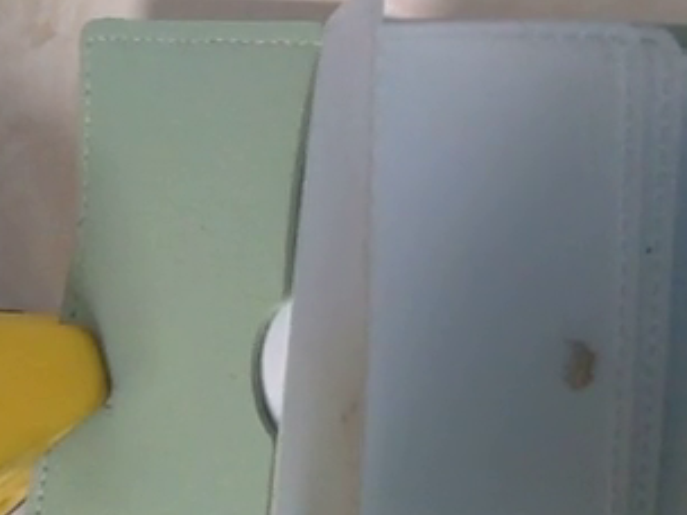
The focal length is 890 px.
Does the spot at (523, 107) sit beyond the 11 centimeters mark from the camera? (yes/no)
No
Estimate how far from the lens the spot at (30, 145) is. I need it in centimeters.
Depth: 21.3 centimeters.
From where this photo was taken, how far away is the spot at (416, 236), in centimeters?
That's 9.5 centimeters.
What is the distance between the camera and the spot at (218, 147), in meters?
0.154 meters or so.
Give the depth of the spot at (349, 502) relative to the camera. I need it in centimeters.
9.9 centimeters from the camera.
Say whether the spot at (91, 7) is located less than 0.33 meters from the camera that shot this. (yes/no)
Yes
